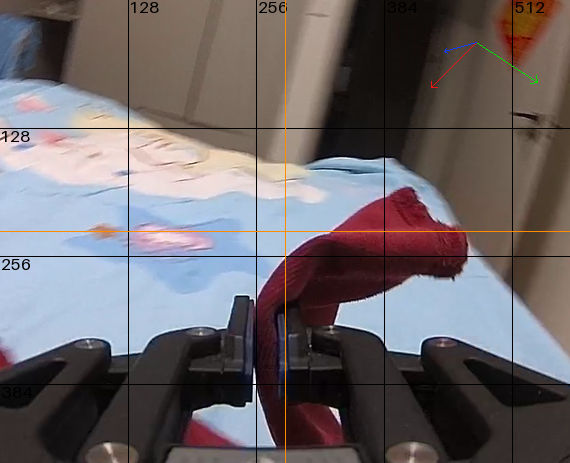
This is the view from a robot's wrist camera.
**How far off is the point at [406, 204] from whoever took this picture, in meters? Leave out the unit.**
0.13

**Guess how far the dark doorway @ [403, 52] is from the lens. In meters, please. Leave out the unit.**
4.06

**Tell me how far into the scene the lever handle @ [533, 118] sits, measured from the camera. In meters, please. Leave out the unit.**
1.89

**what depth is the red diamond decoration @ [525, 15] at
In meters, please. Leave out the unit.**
2.09

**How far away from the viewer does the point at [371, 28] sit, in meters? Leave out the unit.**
4.00

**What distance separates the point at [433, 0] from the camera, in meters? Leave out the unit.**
3.93

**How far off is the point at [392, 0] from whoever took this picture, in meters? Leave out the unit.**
3.92

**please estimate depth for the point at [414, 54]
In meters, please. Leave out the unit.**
4.07

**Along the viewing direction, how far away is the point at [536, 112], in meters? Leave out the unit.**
1.94

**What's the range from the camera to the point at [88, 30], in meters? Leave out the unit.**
2.64

